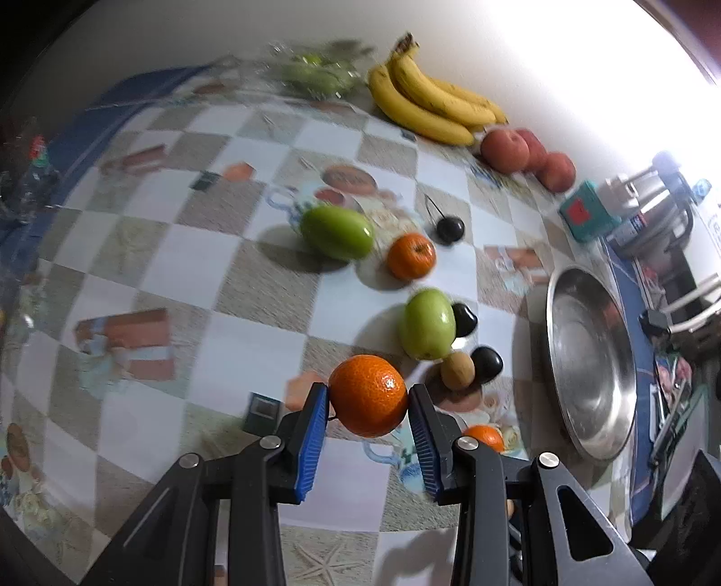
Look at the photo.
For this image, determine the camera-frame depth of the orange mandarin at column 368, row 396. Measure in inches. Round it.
~4 inches

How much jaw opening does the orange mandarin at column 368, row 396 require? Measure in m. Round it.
~0.03 metres

